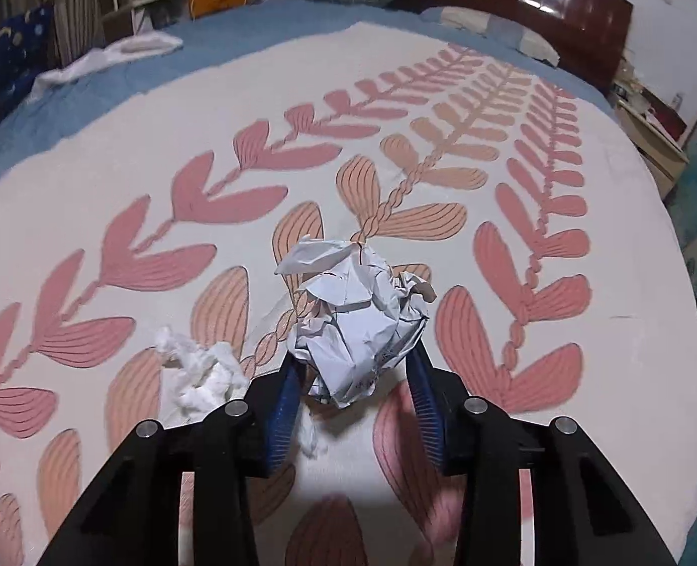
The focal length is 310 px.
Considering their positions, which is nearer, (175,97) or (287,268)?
(287,268)

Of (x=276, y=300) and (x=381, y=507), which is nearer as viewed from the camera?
(x=381, y=507)

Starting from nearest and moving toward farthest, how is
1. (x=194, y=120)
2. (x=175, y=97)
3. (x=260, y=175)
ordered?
(x=260, y=175), (x=194, y=120), (x=175, y=97)

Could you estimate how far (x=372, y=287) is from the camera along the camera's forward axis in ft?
0.327

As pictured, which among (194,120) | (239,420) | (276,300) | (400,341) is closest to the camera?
(239,420)

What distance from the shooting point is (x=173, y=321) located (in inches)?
6.14

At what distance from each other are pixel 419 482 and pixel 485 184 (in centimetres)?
25.7

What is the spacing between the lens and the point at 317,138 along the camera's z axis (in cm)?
27.8

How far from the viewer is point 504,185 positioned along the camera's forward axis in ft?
0.883

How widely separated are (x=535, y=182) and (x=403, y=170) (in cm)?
15.8

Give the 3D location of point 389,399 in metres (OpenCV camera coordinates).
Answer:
(0.020, 0.057, 0.142)

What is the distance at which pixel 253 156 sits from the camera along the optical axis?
0.830ft

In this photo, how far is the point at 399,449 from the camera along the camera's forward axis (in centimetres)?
12.7

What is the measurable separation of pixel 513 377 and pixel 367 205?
0.519 feet

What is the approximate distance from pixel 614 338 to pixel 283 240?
26.0 centimetres

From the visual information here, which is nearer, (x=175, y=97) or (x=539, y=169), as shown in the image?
(x=539, y=169)

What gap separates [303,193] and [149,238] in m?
0.124

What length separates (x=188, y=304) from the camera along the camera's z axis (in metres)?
0.165

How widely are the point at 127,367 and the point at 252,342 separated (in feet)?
0.246

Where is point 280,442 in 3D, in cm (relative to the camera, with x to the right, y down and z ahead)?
(-1.9, 4.4, 7.6)

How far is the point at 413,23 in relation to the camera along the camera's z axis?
820 millimetres

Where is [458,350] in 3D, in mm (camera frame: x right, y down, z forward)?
(63, 39, 165)

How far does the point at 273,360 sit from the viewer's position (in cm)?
15.2
